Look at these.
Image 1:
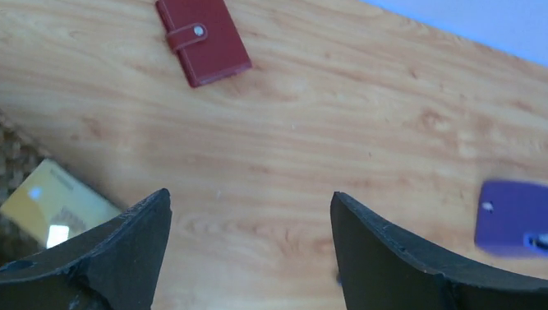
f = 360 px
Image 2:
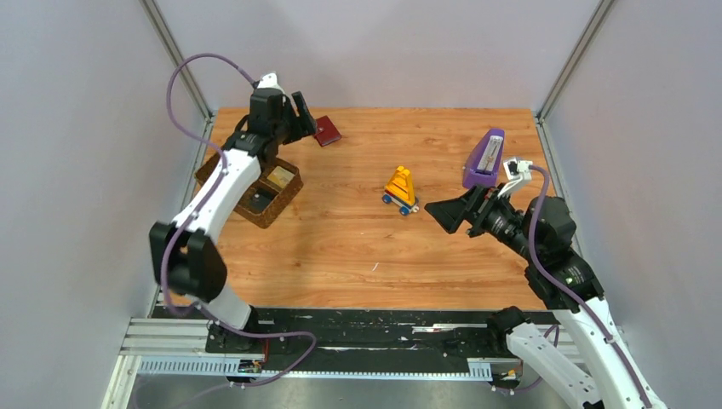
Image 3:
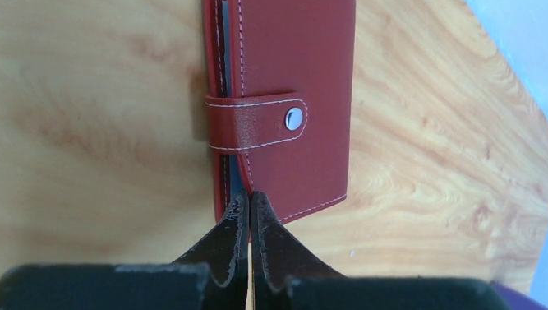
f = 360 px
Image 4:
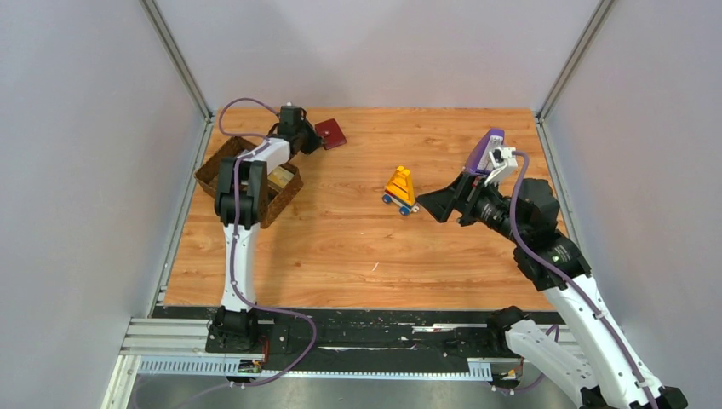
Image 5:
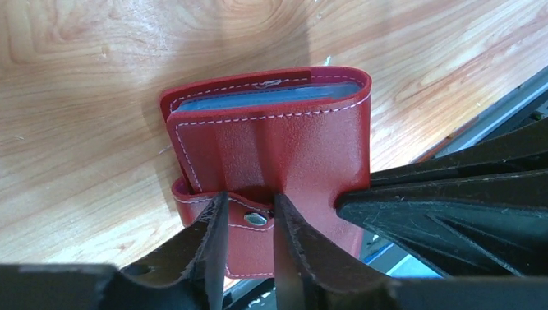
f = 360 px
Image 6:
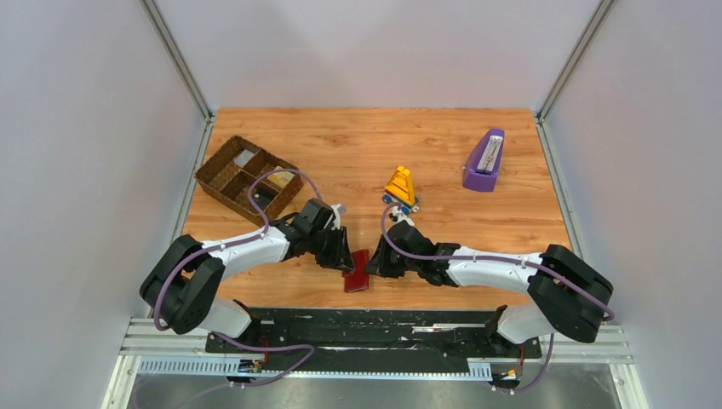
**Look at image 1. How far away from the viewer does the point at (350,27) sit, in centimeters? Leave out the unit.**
50.0

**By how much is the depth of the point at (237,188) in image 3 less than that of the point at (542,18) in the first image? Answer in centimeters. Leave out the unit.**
39.0

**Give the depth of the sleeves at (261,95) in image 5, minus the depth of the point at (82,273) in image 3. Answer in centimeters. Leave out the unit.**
9.9

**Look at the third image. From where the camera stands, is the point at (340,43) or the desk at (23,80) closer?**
desk at (23,80)

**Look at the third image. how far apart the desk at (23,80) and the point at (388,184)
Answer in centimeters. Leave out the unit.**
22.1

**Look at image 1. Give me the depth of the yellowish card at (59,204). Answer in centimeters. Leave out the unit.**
29.2

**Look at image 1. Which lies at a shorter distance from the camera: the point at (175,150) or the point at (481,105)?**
point at (175,150)

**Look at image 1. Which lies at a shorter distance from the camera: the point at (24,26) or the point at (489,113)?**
point at (24,26)

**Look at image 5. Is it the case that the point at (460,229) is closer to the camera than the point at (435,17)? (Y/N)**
Y

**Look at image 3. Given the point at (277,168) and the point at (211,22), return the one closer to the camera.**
point at (211,22)

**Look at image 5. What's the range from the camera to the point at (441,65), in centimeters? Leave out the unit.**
24.6

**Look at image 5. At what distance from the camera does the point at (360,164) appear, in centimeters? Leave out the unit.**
14.2

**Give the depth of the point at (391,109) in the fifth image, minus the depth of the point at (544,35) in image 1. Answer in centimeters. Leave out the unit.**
-35.1

